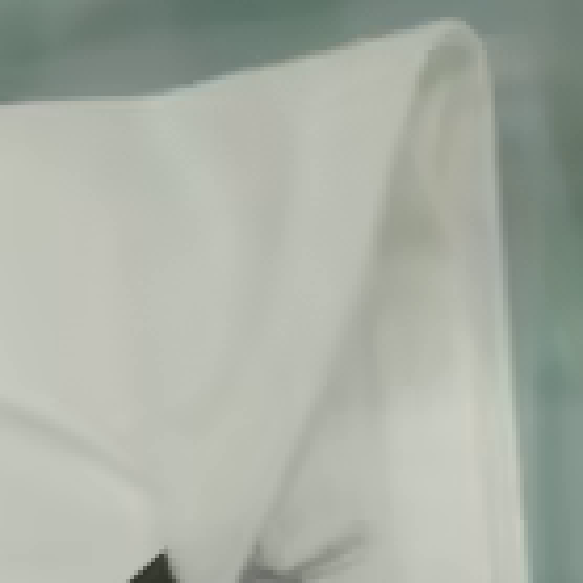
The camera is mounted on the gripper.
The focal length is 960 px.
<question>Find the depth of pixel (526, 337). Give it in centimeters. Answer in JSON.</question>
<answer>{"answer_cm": 19.8}</answer>
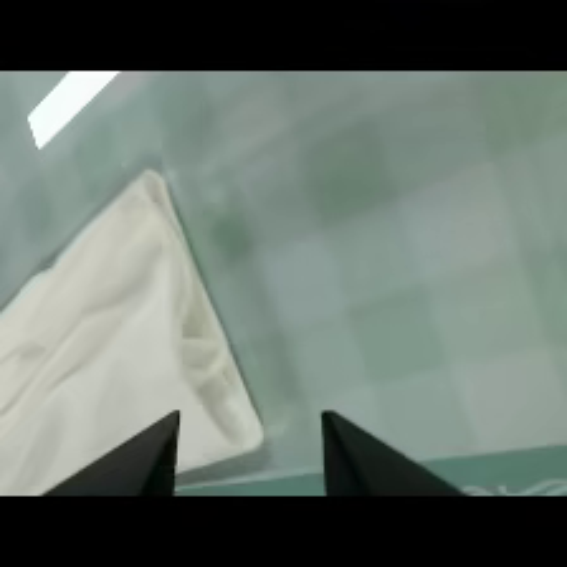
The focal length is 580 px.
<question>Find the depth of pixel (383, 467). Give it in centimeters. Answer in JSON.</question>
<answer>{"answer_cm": 14.7}</answer>
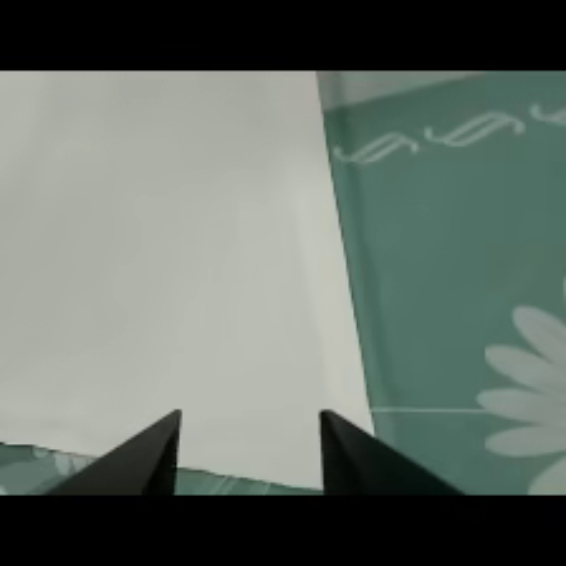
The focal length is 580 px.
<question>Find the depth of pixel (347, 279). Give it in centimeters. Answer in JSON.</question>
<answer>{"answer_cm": 26.0}</answer>
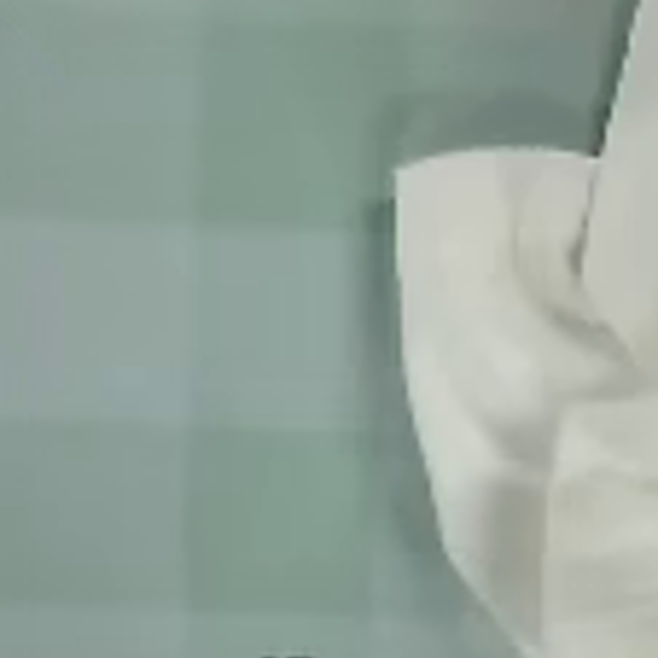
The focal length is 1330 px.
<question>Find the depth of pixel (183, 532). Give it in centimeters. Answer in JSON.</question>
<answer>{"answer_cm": 28.4}</answer>
